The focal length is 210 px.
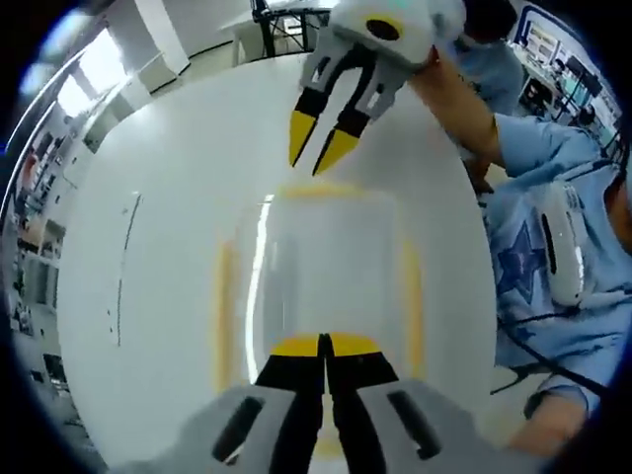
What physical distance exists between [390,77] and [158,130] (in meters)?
0.536

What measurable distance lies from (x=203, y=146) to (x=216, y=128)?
0.045 meters

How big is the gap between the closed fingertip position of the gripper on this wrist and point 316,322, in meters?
0.082

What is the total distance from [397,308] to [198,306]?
0.226 meters

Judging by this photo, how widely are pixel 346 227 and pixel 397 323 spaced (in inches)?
4.64

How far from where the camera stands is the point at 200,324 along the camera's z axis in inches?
7.90

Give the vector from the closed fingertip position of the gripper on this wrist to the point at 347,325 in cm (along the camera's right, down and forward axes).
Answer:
(2.8, 3.9, 7.0)

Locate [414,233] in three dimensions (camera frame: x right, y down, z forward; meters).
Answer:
(0.106, -0.002, 0.222)

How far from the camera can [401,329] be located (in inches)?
7.43

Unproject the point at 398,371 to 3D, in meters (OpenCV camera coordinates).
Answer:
(0.081, 0.142, 0.173)

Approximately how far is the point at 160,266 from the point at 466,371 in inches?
16.64

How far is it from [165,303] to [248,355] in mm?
138

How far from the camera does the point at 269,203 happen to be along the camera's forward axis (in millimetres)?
246

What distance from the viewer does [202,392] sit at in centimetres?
17.0

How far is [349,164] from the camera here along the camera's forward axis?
25.9cm

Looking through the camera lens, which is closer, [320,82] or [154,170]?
[320,82]

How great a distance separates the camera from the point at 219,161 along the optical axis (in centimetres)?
28.1

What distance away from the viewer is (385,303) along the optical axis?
19.9cm

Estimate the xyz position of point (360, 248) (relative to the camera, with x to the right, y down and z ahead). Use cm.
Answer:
(4.2, 1.4, 22.0)

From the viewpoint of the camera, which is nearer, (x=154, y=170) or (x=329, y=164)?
(x=329, y=164)

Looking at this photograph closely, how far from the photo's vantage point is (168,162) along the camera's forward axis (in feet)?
0.982

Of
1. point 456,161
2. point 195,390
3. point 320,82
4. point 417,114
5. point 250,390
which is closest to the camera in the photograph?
point 250,390

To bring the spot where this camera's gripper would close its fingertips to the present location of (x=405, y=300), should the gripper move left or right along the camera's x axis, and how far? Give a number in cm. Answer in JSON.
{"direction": "right", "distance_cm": 9.0}

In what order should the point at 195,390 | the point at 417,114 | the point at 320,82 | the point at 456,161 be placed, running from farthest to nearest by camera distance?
the point at 417,114
the point at 456,161
the point at 195,390
the point at 320,82

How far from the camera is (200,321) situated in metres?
0.202

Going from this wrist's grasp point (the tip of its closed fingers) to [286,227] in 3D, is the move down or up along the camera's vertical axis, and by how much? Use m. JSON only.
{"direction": "up", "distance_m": 0.060}
